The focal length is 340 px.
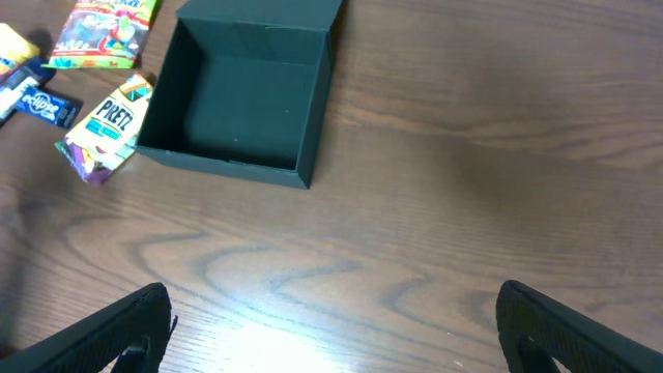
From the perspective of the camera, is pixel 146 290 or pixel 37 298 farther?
pixel 37 298

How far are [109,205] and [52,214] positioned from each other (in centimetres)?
8.3

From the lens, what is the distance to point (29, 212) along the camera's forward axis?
18.23 inches

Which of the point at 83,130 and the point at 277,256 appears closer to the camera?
the point at 277,256

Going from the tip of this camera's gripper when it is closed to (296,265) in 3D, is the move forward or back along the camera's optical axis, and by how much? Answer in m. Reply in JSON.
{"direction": "forward", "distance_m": 0.321}

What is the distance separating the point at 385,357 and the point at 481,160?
268 millimetres

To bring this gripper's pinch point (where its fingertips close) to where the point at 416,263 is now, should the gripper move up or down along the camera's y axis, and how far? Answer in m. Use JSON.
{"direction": "down", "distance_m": 0.060}

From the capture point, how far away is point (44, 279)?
0.439 meters

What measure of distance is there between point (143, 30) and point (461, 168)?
50.5 centimetres

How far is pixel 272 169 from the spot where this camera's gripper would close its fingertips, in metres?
0.278

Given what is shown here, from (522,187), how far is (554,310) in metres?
0.396

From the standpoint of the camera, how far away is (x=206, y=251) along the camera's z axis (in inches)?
16.91

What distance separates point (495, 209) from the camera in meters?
0.412

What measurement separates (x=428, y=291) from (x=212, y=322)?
0.263m

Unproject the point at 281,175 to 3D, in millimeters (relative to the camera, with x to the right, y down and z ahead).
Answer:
(-53, -11, 383)

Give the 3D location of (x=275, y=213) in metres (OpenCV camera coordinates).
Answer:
(-0.069, 0.037, 0.434)

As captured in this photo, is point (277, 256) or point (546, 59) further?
point (546, 59)

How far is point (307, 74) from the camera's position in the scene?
47.5cm

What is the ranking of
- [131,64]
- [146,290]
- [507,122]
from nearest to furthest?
[146,290] → [507,122] → [131,64]

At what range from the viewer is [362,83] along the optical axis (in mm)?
467

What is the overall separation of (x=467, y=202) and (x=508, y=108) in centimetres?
14.1

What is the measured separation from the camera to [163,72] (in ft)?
1.360

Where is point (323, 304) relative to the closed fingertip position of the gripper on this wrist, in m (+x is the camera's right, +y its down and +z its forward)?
(-0.005, 0.108, 0.308)

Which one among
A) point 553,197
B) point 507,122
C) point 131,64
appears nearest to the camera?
point 553,197

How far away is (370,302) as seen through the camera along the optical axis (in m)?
0.399

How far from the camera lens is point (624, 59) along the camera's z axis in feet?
1.458

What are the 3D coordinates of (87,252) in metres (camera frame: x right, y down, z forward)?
(-0.320, 0.090, 0.443)
